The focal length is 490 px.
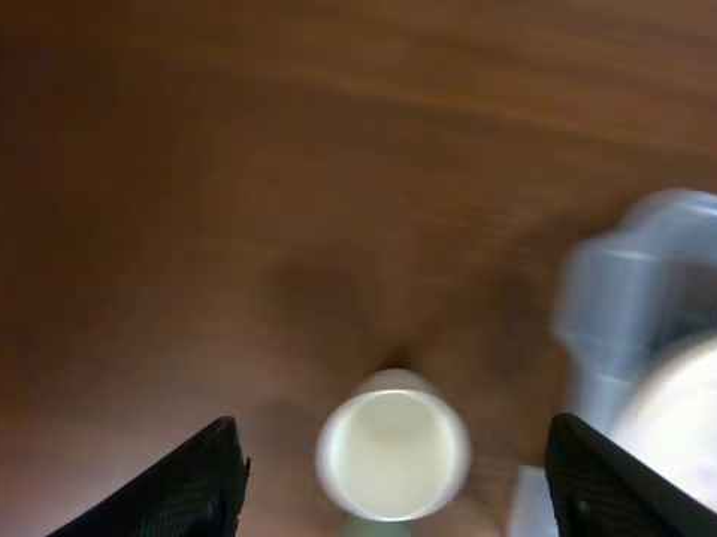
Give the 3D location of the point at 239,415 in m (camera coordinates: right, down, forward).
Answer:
(-0.086, 0.109, 0.366)

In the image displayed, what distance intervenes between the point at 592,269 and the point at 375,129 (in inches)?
7.29

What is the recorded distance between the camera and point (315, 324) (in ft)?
1.172

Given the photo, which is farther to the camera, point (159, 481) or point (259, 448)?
point (259, 448)

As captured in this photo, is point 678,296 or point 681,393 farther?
point 678,296

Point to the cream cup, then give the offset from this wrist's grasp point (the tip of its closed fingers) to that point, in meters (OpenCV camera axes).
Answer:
(392, 457), offset (0.013, 0.079, 0.193)

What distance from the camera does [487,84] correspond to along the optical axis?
33.7 cm

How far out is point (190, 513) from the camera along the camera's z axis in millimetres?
75

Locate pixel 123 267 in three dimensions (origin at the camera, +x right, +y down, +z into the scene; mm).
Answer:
(-170, 0, 368)

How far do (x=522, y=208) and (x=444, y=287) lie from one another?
0.080 meters

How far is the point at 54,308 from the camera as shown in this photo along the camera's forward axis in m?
0.375

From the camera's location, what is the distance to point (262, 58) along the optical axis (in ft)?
1.150

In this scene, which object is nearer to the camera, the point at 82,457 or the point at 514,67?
the point at 514,67

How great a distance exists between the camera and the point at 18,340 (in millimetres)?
379

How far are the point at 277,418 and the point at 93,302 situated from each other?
15.9cm

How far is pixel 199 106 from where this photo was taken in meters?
0.357

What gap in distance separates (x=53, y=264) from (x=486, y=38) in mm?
353

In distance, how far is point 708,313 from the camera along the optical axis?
0.327 meters
